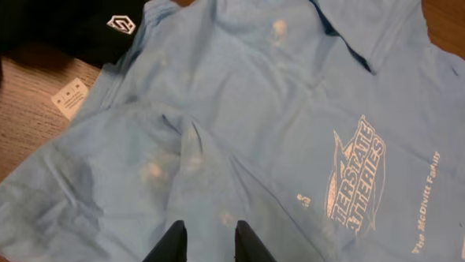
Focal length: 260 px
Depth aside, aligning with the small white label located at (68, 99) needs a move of 4 in to the left and 1 in up.
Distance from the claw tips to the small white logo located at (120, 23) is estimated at 7 in.
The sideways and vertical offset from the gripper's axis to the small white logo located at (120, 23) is 3 in to the left and 3 in up.
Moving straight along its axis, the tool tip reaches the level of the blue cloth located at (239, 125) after 5 in.
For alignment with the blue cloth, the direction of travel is right.
